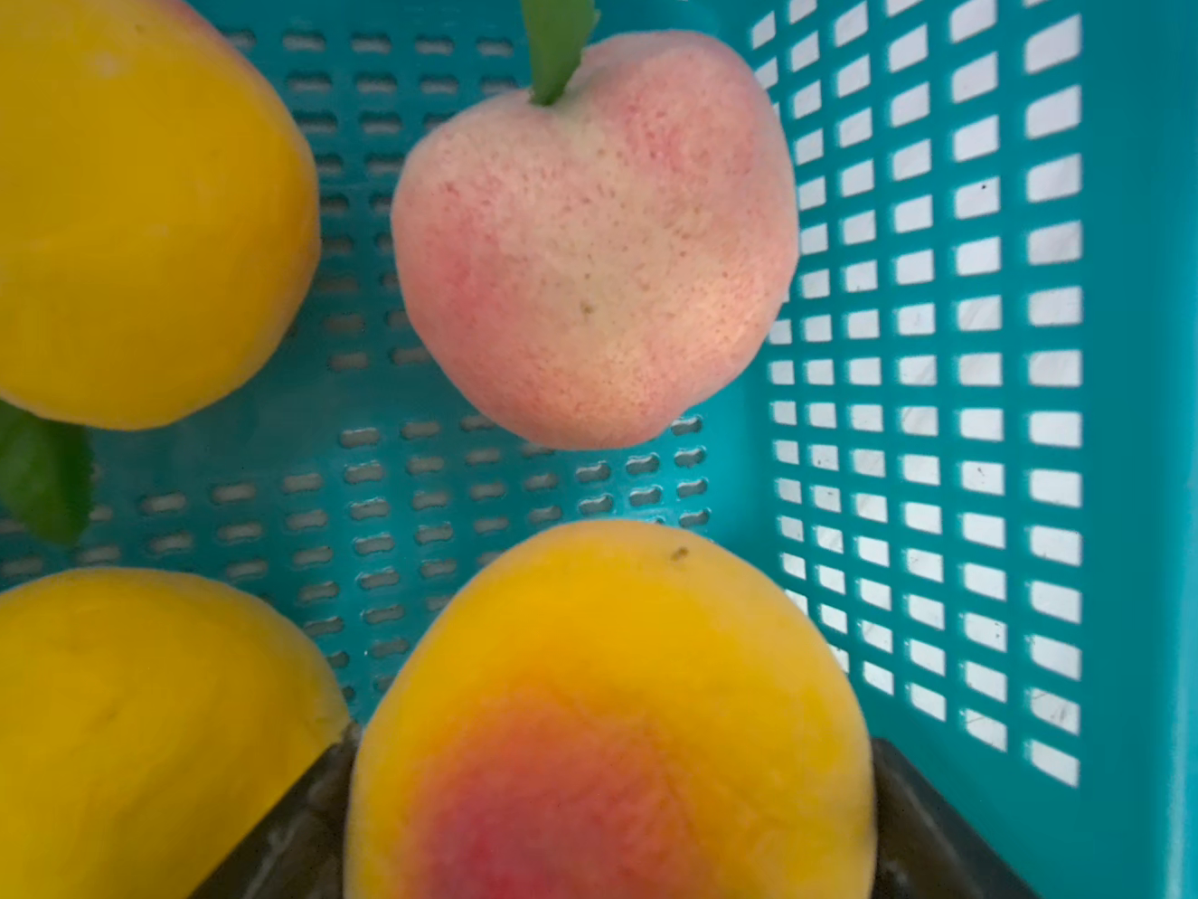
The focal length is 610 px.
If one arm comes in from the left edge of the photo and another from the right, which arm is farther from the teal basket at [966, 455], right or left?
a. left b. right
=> a. left
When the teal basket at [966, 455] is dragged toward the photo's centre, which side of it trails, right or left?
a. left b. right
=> b. right
